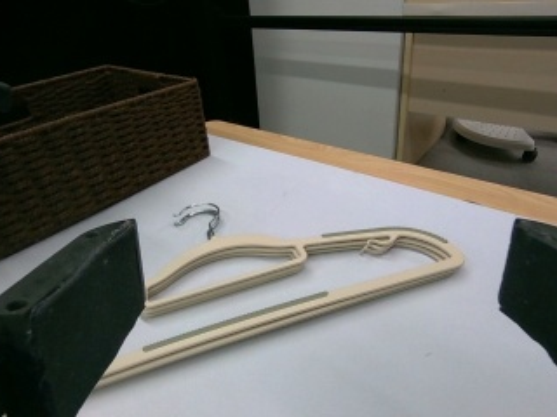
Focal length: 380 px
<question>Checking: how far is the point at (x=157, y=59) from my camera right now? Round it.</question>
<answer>1.24 meters</answer>
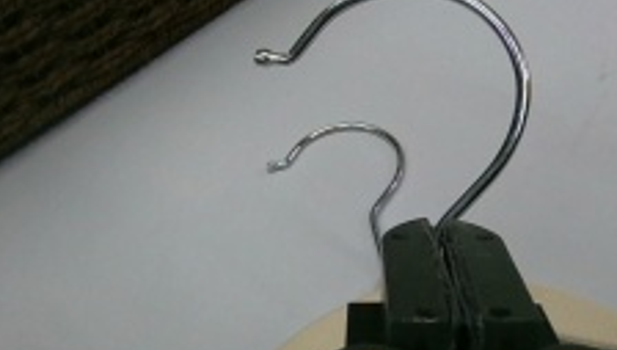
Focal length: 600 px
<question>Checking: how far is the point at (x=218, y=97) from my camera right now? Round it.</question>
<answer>0.28 meters</answer>
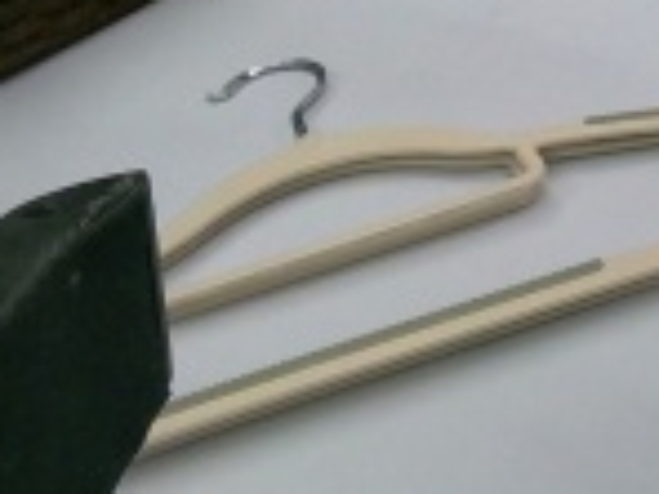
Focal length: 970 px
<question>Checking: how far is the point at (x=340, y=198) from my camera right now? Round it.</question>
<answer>0.38 meters</answer>
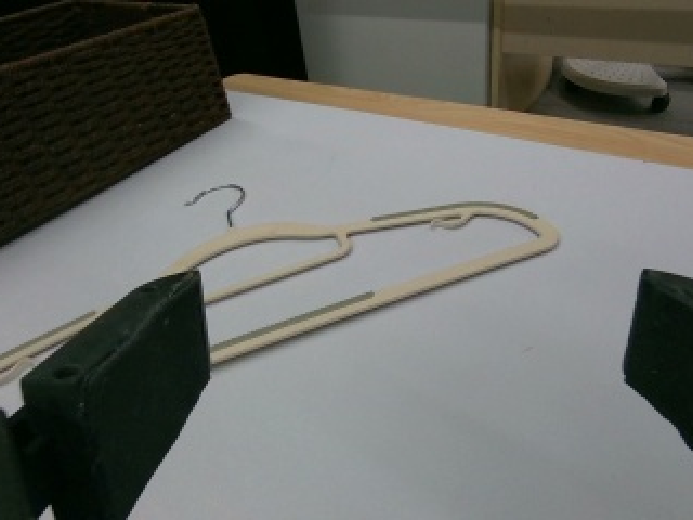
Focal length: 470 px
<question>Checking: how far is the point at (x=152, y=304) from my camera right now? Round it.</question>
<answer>0.08 meters</answer>
